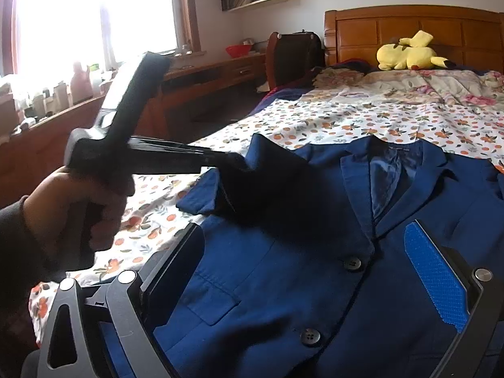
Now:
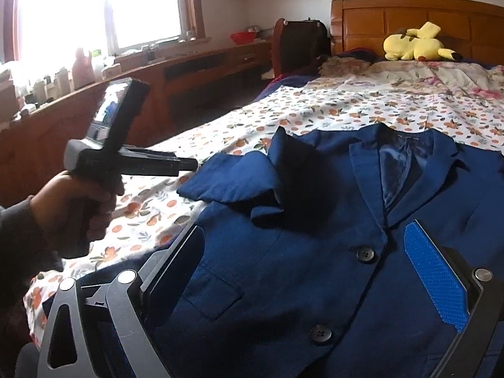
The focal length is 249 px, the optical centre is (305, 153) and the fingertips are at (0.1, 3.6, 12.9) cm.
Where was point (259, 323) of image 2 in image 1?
[254, 327]
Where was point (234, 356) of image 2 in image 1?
[230, 357]
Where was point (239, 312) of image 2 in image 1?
[235, 318]
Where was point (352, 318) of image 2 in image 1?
[341, 322]
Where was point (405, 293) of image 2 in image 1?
[391, 298]
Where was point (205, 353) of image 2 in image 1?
[204, 355]
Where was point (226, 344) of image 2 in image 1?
[223, 347]
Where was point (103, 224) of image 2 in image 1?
[107, 237]
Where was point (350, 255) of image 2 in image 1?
[338, 264]
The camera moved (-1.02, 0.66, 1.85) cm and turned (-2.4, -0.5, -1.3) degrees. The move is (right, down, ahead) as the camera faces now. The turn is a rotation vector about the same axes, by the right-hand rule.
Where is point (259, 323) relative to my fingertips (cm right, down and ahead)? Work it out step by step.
Match in image 1: (254, 327)
Lens distortion: too large to triangulate
Estimated depth ~ 18.0 cm
Right of the camera ~ -4.0 cm
Down from the camera ~ 15.0 cm
From the fingertips = (right, down, depth) - fingertips = (-4.0, 15.0, 18.0) - (0.1, 3.6, 12.9) = (-4.1, 11.4, 5.1) cm
Between the fingers? no
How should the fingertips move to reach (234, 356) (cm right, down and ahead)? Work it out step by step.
Match in image 1: (230, 357)
Lens distortion: too large to triangulate
Estimated depth ~ 14.8 cm
Right of the camera ~ -5.8 cm
Down from the camera ~ 16.7 cm
From the fingertips = (right, down, depth) - fingertips = (-5.8, 16.7, 14.8) - (0.1, 3.6, 12.9) = (-5.9, 13.1, 1.9) cm
Between the fingers? no
